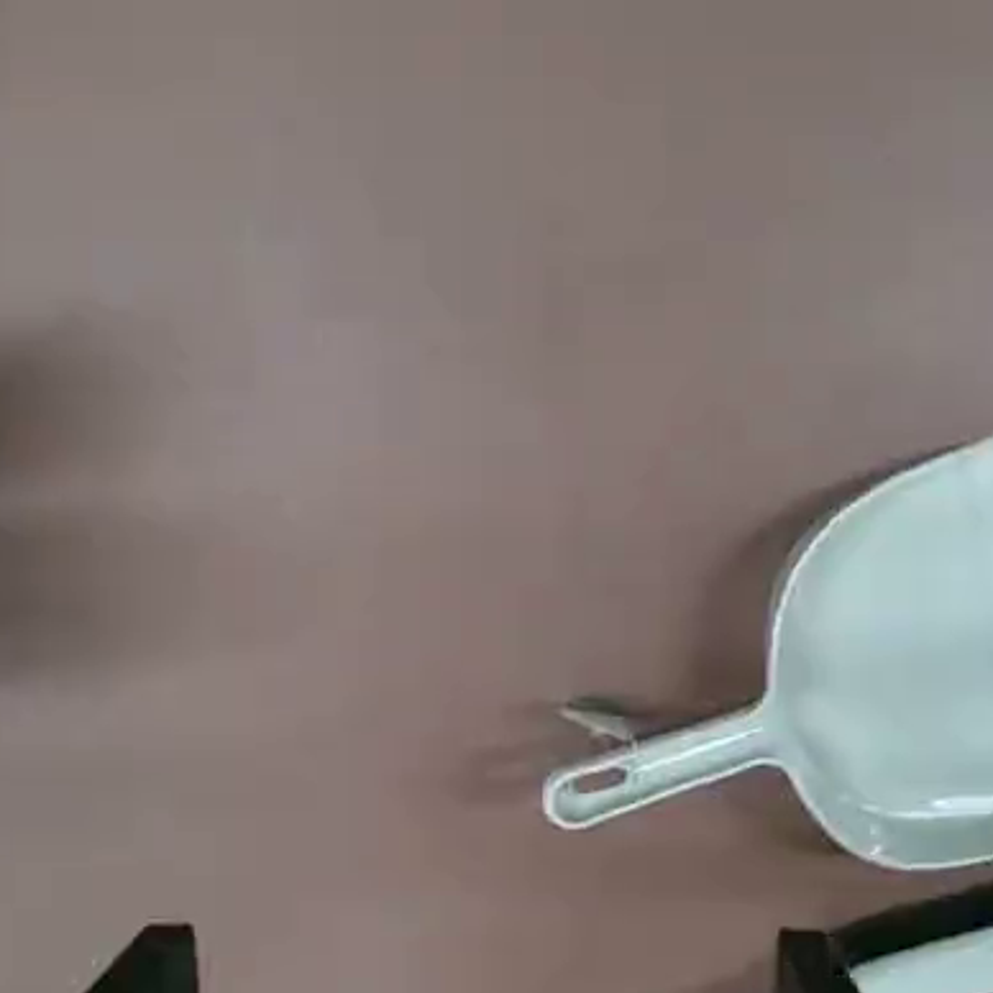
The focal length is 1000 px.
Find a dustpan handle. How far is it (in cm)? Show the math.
Position in the image: (620, 781)
Edge pixels: (545, 809), (764, 731)
Span in the image = √((764 - 545)² + (809 - 731)²) = 232 px
True span ≈ 13.6 cm
Distance from the camera = focal length · true span / span in the image = 1000 · 13.6 / 232 = 58.6 cm
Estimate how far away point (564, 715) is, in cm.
59.0
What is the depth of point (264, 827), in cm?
60.5
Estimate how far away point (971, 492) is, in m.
0.556
